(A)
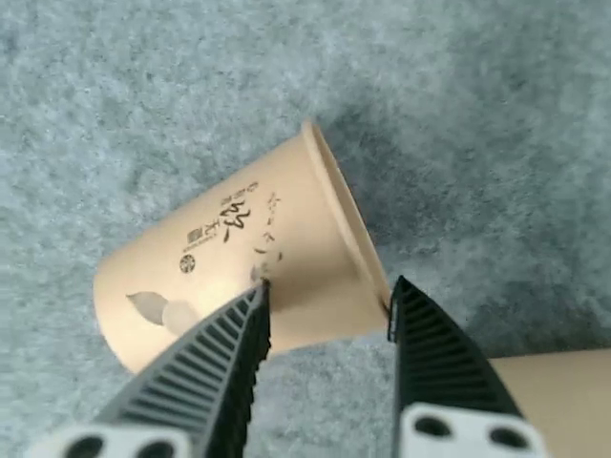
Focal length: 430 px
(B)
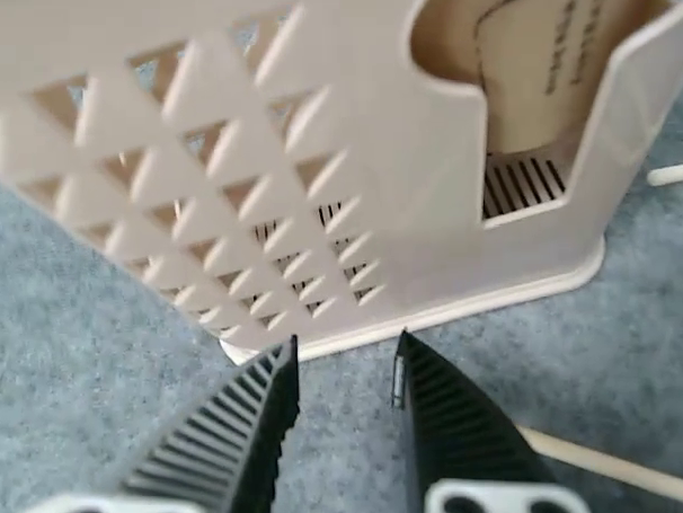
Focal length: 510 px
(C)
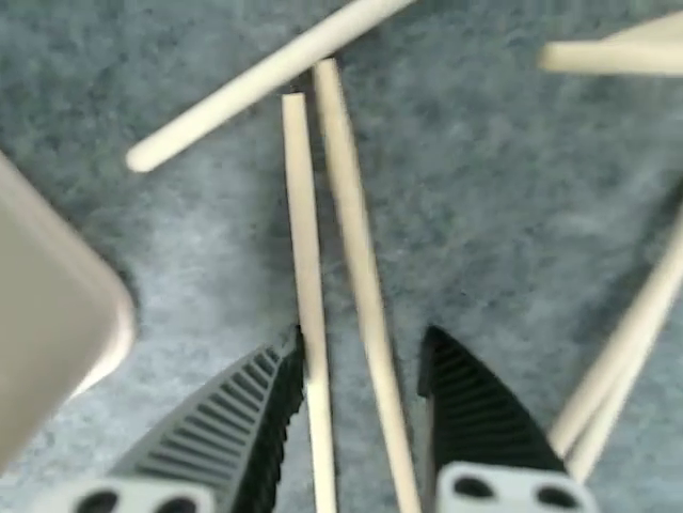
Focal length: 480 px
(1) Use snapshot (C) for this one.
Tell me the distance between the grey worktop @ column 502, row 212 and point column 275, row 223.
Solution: 5.3 centimeters
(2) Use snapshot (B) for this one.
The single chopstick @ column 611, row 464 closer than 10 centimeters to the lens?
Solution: No
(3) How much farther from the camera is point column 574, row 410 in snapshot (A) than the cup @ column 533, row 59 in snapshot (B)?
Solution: 4.1 centimeters
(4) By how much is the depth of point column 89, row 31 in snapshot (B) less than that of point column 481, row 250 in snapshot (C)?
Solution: 4.7 centimeters
